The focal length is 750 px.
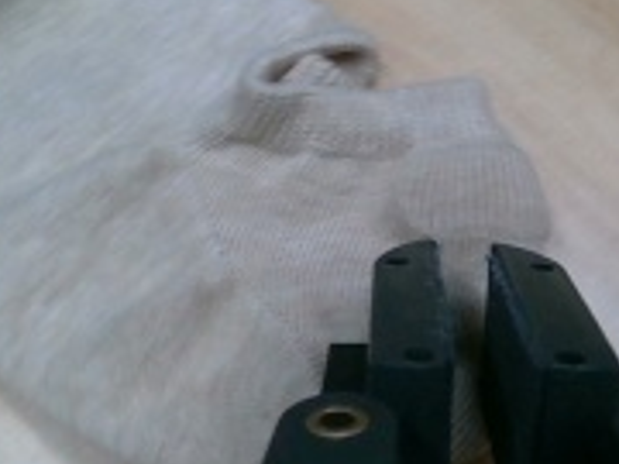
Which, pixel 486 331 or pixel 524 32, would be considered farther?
pixel 524 32

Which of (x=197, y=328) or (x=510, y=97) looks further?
(x=510, y=97)

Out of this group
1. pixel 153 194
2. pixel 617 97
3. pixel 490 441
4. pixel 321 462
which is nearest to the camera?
pixel 321 462

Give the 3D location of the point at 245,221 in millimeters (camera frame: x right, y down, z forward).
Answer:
(-8, -1, 105)

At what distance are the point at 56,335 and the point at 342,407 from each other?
0.047 metres

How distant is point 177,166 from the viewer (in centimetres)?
11.2

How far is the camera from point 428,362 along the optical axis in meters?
0.072

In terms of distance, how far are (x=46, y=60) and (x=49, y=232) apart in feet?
0.166

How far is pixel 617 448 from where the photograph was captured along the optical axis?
0.208ft

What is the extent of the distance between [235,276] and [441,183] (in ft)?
0.104

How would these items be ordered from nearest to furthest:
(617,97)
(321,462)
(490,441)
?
(321,462) < (490,441) < (617,97)

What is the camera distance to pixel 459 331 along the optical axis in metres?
0.095

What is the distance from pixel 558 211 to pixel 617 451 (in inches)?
2.57

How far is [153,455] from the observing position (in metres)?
0.093

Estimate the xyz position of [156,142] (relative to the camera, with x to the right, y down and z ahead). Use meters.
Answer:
(-0.022, -0.013, 0.117)

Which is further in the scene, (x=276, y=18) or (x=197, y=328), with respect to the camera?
(x=276, y=18)

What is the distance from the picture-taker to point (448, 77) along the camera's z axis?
0.140 metres

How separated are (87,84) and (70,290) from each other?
0.042 meters

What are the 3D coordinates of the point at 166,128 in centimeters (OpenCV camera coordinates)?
(-2.1, -1.6, 11.9)

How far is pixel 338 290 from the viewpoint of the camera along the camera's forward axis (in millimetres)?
99

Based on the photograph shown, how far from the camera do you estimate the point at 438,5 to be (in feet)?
0.494

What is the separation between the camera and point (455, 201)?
104 mm

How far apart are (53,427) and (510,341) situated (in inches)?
2.36
